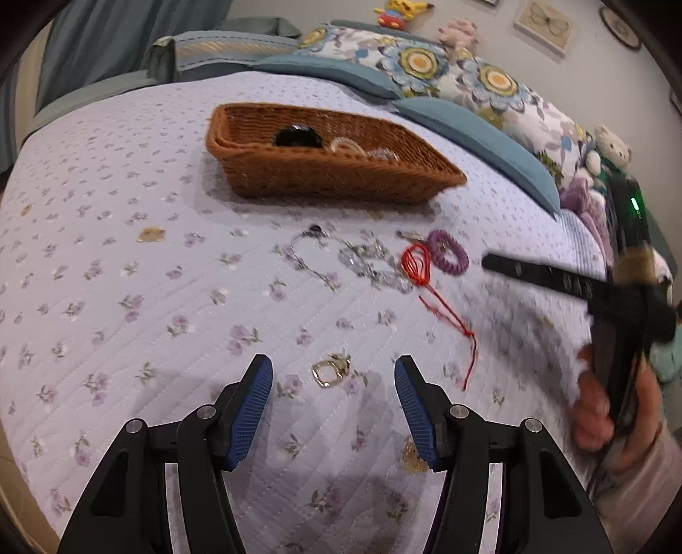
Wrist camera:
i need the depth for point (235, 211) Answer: 20.1 centimetres
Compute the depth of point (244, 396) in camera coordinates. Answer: 8.3 centimetres
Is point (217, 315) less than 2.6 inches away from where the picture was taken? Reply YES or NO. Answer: NO
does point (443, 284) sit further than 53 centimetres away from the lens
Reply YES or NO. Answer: NO
